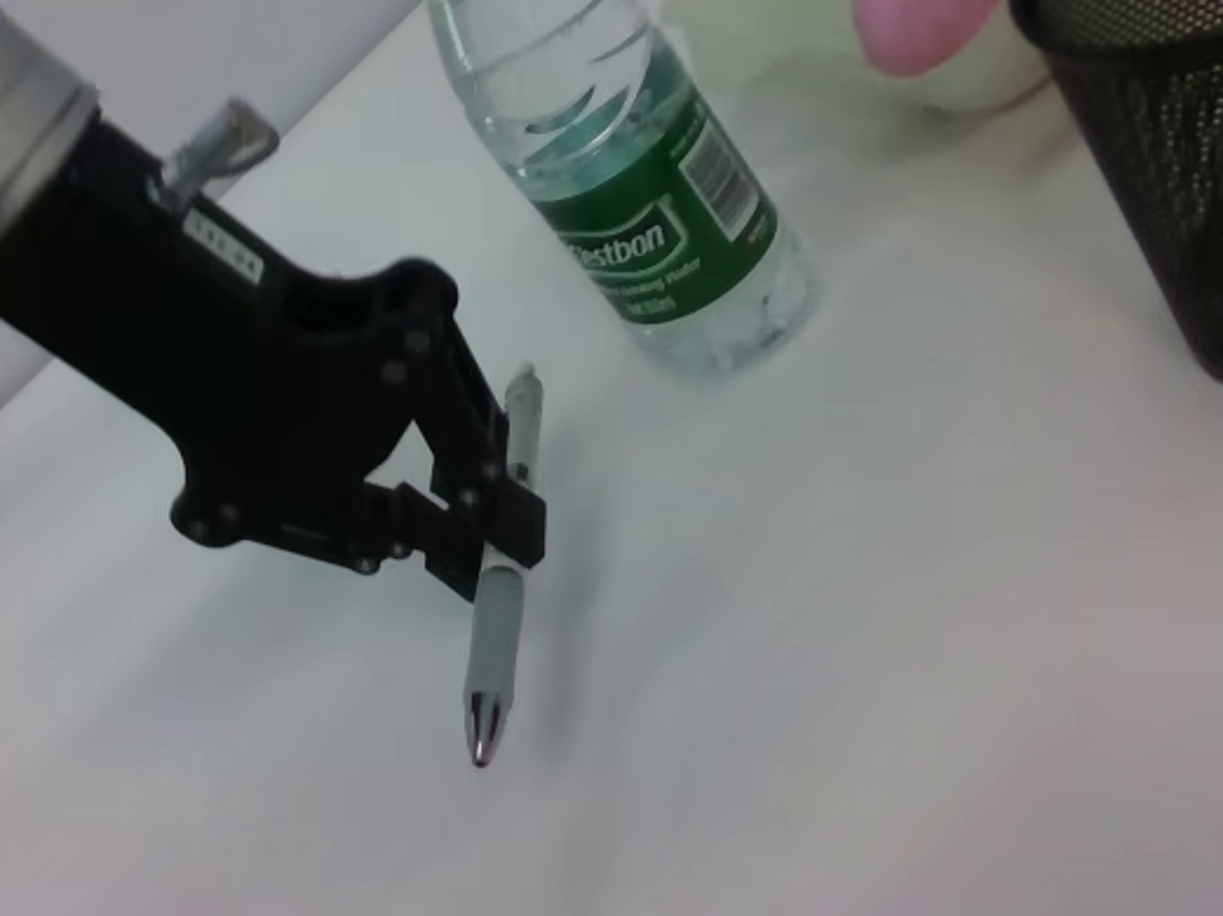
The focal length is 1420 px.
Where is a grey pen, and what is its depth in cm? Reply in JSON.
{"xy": [501, 586], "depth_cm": 36.1}
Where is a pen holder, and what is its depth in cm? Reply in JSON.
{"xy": [1120, 10], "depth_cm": 31.0}
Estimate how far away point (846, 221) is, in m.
0.459
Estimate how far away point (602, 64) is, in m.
0.384
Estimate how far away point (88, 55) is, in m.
0.811
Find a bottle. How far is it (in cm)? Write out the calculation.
Location: (573, 88)
Opposite edges: (499, 163), (664, 39)
Apparent size = √((664 - 499)² + (163 - 39)²) = 206 px
Real size ≈ 5.7 cm
Depth = focal length × real size / apparent size = 1420 × 5.7 / 206 = 39.3 cm
